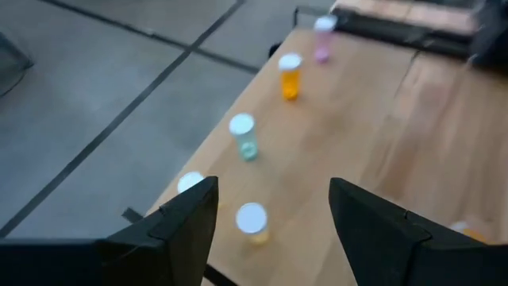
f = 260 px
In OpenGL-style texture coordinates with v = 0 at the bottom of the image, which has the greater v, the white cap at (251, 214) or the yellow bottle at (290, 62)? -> the yellow bottle
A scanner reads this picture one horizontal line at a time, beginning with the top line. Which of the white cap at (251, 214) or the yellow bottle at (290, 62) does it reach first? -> the yellow bottle
